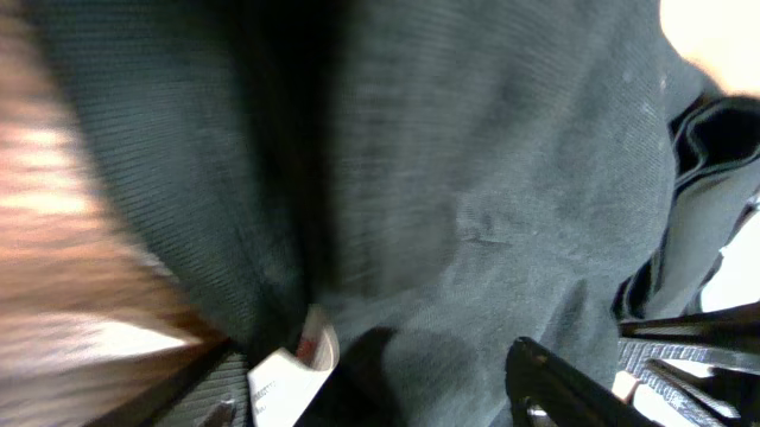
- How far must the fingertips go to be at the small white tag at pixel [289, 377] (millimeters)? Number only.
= 23
